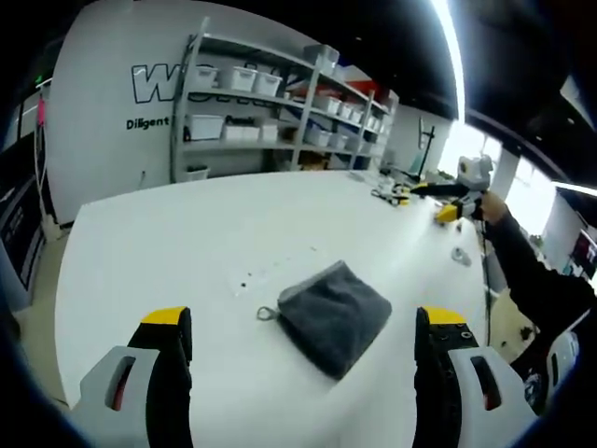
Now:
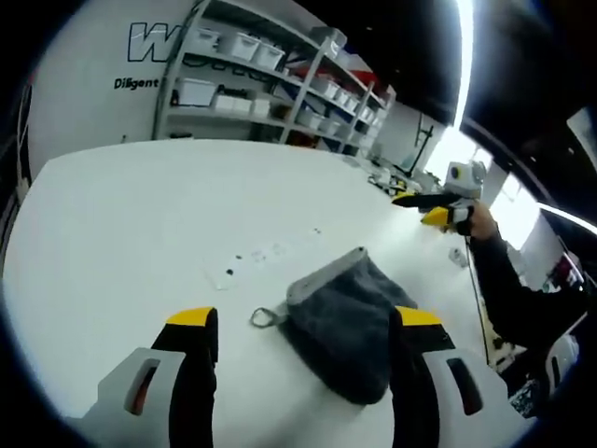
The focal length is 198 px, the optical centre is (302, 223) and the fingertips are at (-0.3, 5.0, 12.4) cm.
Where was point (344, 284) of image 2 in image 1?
[319, 288]
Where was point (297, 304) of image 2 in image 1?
[283, 304]
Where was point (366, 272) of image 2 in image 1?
[341, 279]
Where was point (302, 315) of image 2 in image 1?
[287, 309]
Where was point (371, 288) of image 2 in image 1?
[342, 291]
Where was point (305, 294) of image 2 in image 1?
[290, 296]
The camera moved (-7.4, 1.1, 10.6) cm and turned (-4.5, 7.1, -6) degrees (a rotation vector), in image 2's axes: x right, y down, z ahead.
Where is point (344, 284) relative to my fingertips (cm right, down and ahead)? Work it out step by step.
Match in image 1: (319, 288)
Lens distortion: small
Without the rotation = (319, 288) rotated by (4.5, -7.1, 6) degrees = (288, 271)
Shift in x = 288 − 344 = -56 px
Pixels from centre = 288 − 302 = -14 px
Depth = (focal length × move right − pixels from centre × move ahead) / shift = (198 × (-7.4) − (-14) × 10.6) / (-56) = (-1465.2 − (-148.4)) / (-56) = -1316.8 / (-56) = 23.5 cm
Right of the camera ≈ 5.3 cm
Down from the camera ≈ 7.6 cm
Offset = (right, down, depth) − fingertips = (5.3, 7.6, 23.5) − (-0.3, 5.0, 12.4) = (5.6, 2.6, 11.1) cm
Would the fingertips close on that exact spot? no
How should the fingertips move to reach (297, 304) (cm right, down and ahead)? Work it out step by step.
Match in image 1: (283, 304)
Lens distortion: small
Without the rotation = (283, 304) rotated by (4.5, -7.1, 6) degrees = (251, 284)
Shift in x = 251 − 297 = -46 px
Pixels from centre = 251 − 302 = -51 px
Depth = (focal length × move right − pixels from centre × move ahead) / shift = (198 × (-7.4) − (-51) × 10.6) / (-46) = (-1465.2 − (-540.6)) / (-46) = -924.6 / (-46) = 20.1 cm
Right of the camera ≈ -0.6 cm
Down from the camera ≈ 8.8 cm
Offset = (right, down, depth) − fingertips = (-0.6, 8.8, 20.1) − (-0.3, 5.0, 12.4) = (-0.3, 3.8, 7.7) cm
Would the fingertips close on that exact spot? no
